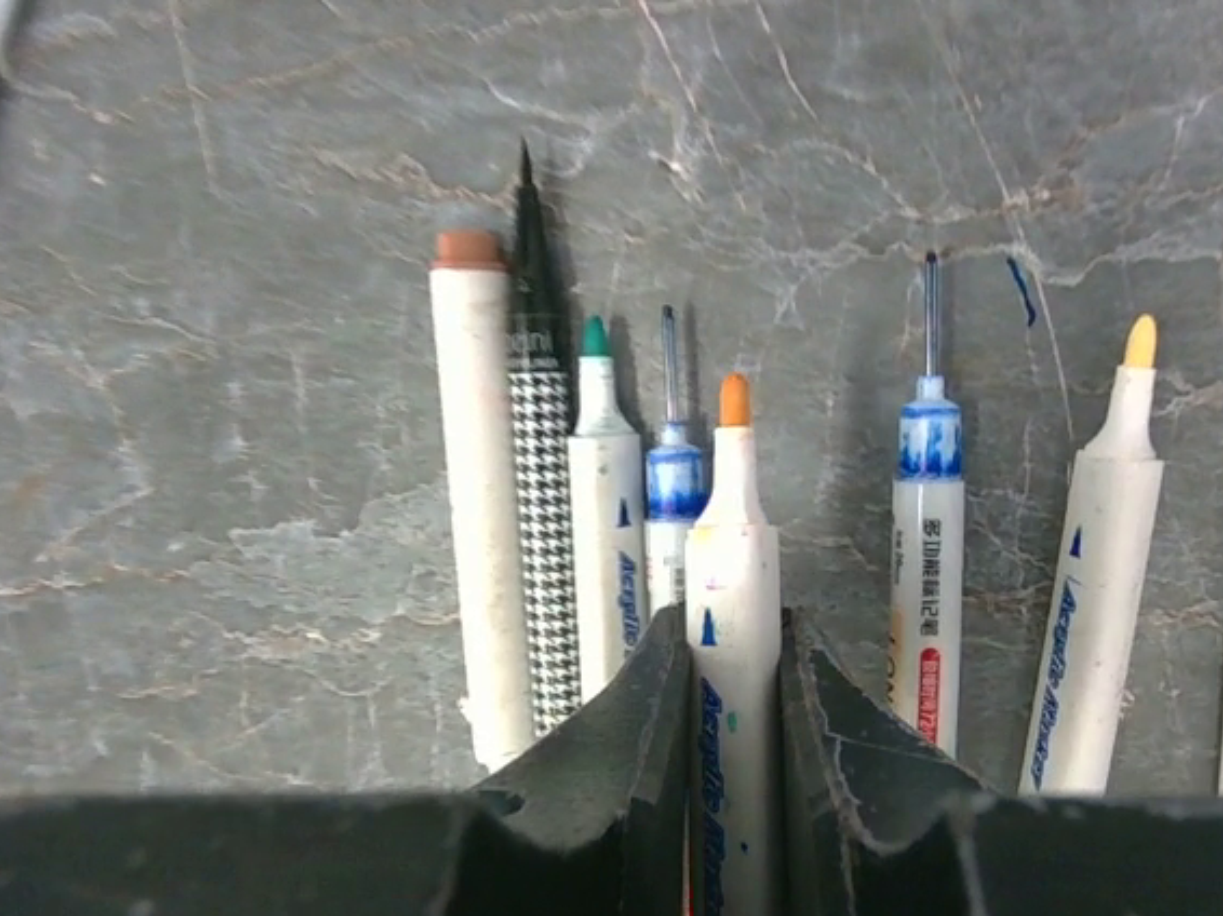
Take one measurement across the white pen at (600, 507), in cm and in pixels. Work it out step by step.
True size ≈ 1.2 cm
Edges: (570, 509), (641, 506)
Size in pixels = √((641 − 570)² + (509 − 506)²) = 71 px
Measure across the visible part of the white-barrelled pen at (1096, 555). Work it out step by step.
True size ≈ 1.2 cm
Edges: (1062, 550), (1145, 564)
Size in pixels = √((1145 − 1062)² + (564 − 550)²) = 84 px
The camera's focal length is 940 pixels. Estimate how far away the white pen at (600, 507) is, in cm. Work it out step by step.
Distance = focal length × true size ÷ size in pixels = 940 × 1.2 ÷ 71 = 15.9 cm
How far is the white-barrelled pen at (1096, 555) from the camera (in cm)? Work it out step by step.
Distance = focal length × true size ÷ size in pixels = 940 × 1.2 ÷ 84 = 13.4 cm
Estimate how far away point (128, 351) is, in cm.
18.6
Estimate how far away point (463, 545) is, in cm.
16.7
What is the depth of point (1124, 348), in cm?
14.3
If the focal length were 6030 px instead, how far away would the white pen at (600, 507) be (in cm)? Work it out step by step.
Distance = focal length × true size ÷ size in pixels = 6030 × 1.2 ÷ 71 = 101.9 cm
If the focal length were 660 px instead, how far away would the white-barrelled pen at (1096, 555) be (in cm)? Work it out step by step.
Distance = focal length × true size ÷ size in pixels = 660 × 1.2 ÷ 84 = 9.4 cm
